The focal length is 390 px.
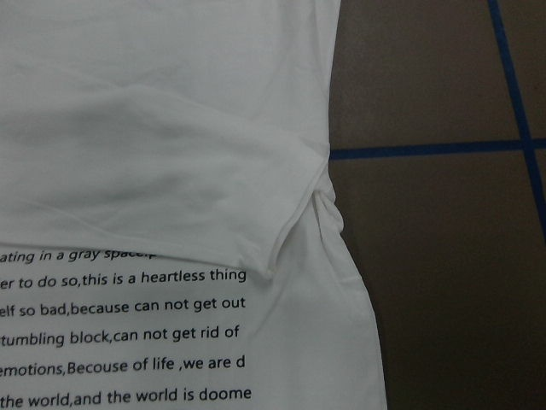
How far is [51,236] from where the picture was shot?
1.076 feet

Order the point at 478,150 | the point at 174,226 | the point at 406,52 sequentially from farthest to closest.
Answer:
the point at 406,52 > the point at 478,150 > the point at 174,226

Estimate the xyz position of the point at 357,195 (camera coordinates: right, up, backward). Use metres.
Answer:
(0.072, 0.007, -0.341)

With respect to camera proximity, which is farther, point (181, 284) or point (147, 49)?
point (147, 49)

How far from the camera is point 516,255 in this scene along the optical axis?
1.069 feet

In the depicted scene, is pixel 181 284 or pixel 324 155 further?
pixel 324 155

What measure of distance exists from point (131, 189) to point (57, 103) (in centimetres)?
11.5

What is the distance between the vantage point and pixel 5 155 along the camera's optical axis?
0.348 m

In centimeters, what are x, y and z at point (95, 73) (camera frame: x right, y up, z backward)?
(-16.9, 12.3, -37.3)

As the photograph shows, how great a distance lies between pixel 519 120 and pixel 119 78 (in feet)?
1.219

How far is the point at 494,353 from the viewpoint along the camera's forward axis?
30.6 cm

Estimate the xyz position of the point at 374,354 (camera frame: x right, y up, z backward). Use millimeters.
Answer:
(77, -116, -304)

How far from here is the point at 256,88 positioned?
1.208 ft

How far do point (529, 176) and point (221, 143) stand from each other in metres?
0.272

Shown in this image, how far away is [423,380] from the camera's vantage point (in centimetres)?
30.1

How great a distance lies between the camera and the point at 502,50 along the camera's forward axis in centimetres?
37.9

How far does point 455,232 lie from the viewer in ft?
1.087

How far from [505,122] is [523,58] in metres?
0.074

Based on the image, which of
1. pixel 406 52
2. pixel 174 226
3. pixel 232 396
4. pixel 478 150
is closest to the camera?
pixel 232 396

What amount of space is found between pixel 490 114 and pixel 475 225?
10.9cm

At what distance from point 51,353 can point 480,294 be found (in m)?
0.342

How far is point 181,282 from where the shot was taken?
314 millimetres

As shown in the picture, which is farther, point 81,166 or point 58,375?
point 81,166
